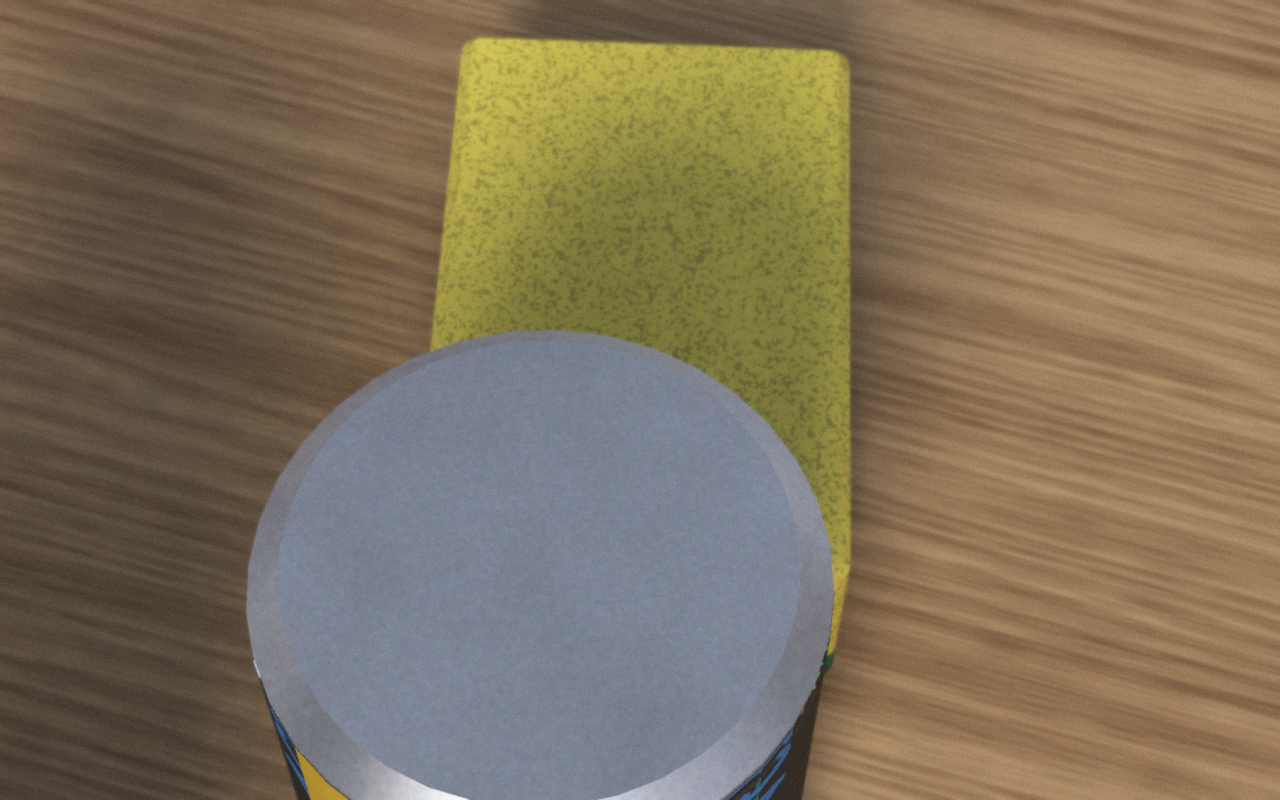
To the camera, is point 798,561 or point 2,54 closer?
point 798,561

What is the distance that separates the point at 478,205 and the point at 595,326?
0.101 ft

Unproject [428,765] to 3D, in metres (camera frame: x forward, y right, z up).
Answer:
(0.250, -0.022, -0.039)

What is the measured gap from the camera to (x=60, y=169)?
44.1cm

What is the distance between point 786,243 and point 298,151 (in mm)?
106

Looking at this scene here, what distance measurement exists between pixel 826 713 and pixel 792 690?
0.130m

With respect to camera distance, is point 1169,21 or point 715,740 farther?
point 1169,21

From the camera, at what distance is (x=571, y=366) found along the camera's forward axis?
276 mm

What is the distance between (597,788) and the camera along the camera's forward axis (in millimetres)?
249

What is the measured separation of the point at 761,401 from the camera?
0.372m

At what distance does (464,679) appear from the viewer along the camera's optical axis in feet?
0.837

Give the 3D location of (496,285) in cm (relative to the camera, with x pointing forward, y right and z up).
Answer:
(38.3, -2.3, 1.9)

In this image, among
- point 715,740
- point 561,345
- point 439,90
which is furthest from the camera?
point 439,90

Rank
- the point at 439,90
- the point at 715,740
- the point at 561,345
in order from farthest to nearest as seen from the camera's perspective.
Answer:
the point at 439,90 > the point at 561,345 > the point at 715,740

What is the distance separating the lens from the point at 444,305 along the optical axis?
0.381 m

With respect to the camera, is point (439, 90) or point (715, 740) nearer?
point (715, 740)

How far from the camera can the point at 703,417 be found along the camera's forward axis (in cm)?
27.2

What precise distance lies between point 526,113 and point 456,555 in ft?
0.503

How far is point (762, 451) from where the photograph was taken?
0.886ft

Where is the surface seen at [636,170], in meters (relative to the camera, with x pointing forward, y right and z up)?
(0.395, -0.001, 0.038)

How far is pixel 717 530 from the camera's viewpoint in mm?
265

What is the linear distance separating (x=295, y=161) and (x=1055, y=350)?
0.144 meters
